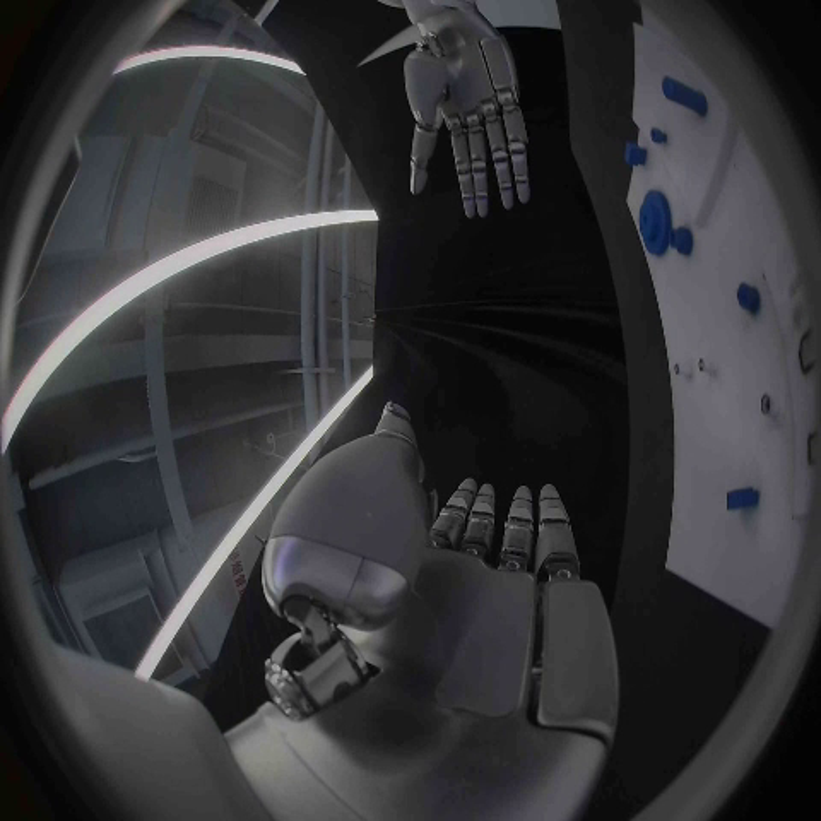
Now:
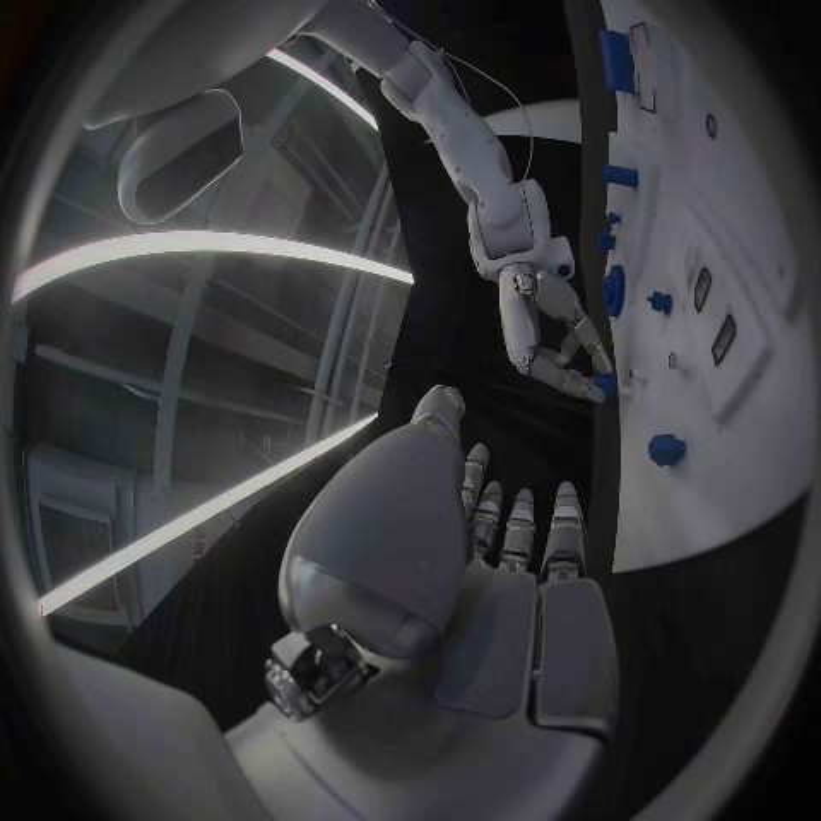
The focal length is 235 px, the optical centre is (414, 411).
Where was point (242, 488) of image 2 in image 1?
[259, 499]
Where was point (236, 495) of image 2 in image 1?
[256, 508]
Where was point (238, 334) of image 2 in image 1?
[212, 347]
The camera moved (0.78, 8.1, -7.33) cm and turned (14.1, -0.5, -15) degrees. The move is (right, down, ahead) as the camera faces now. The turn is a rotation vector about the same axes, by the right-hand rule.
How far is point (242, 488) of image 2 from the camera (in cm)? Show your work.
Same point in image 1: (259, 499)
Lens distortion: too large to triangulate
Estimated depth ≈ 122.2 cm
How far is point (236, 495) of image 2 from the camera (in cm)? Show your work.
Same point in image 1: (256, 508)
Lens distortion: too large to triangulate
Estimated depth ≈ 119.6 cm
